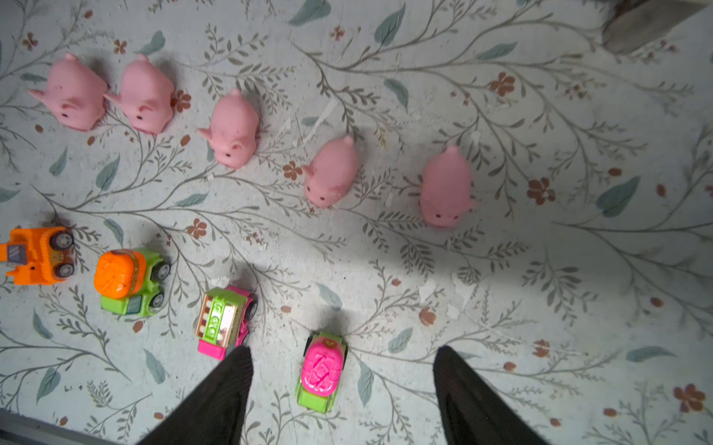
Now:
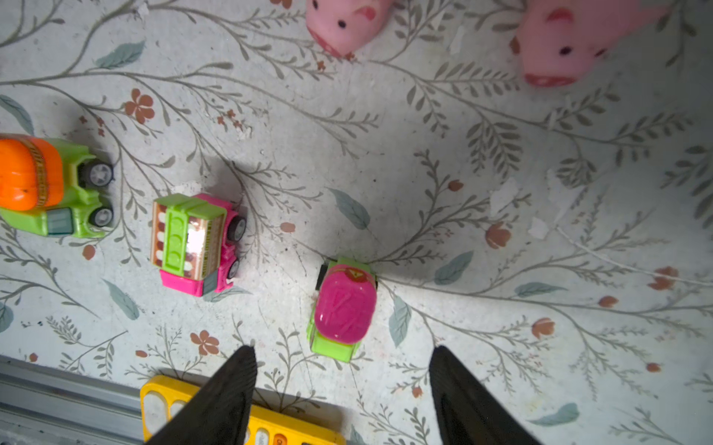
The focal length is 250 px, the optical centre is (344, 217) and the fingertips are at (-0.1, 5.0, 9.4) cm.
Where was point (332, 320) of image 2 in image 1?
[312, 376]
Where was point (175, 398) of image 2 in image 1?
out of view
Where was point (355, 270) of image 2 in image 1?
[329, 340]
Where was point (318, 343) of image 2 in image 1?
[302, 397]
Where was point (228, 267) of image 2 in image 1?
[242, 339]
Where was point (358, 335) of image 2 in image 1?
[332, 388]
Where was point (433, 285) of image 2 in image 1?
[387, 353]
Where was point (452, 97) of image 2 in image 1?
[389, 229]
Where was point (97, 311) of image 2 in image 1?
[131, 376]
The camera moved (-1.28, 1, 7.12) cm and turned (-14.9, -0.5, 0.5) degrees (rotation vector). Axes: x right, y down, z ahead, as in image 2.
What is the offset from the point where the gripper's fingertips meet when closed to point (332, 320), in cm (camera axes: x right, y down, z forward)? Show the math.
In image 1: (312, 376)
Lens distortion: small, but non-square pixels can throw off triangulation
Depth ≈ 10.6 cm
Right of the camera ≈ -0.5 cm
Down from the camera ≈ 4.1 cm
Offset = (right, down, depth) - fingertips = (-0.5, 4.1, 10.6) - (-0.1, 5.0, 9.4) = (-0.4, -0.9, 1.2) cm
Between the fingers? maybe
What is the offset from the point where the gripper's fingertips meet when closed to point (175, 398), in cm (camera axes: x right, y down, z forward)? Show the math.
In image 1: out of view, so can't triangulate
Depth ≈ 16.0 cm
Right of the camera ≈ -10.8 cm
Down from the camera ≈ 10.9 cm
Offset = (right, down, depth) - fingertips = (-10.8, 10.9, 16.0) - (-0.1, 5.0, 9.4) = (-10.7, 5.9, 6.6) cm
Between the fingers? no
